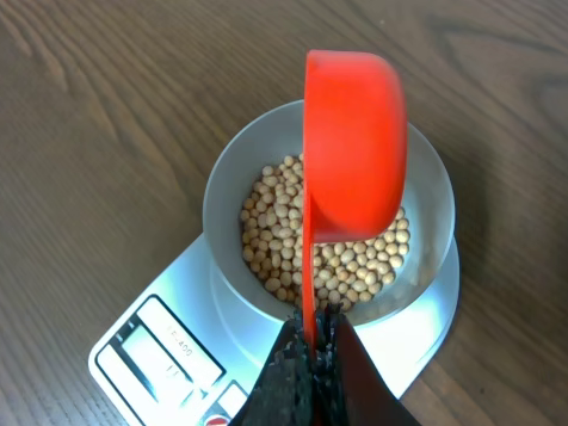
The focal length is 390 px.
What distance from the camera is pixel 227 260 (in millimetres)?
190

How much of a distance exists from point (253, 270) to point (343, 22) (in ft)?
0.790

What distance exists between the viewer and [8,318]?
10.93 inches

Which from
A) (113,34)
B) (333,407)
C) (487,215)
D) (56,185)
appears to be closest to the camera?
(333,407)

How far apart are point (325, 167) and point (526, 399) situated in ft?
0.702

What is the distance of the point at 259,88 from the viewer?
31.7 cm

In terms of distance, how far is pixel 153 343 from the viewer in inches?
9.35

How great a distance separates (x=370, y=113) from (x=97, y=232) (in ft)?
0.837

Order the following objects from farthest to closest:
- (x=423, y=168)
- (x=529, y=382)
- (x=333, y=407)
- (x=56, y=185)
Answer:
(x=56, y=185), (x=529, y=382), (x=423, y=168), (x=333, y=407)

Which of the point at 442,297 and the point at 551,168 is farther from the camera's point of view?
the point at 551,168

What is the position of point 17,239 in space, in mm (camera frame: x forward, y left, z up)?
(298, 199, -20)

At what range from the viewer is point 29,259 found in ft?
0.956

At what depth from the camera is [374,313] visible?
0.603 feet

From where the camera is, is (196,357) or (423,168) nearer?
(423,168)

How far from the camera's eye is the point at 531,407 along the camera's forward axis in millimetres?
213

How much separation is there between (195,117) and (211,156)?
1.60 inches

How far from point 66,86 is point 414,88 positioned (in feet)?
0.973

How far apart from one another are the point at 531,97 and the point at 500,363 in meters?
0.197

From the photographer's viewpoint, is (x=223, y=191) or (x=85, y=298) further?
(x=85, y=298)

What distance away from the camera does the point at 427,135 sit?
0.282 meters

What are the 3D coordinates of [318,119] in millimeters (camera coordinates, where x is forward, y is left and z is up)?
(95, -8, 23)

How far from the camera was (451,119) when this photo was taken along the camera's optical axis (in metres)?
0.284

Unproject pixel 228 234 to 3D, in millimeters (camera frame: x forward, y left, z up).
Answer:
(204, 28, -11)
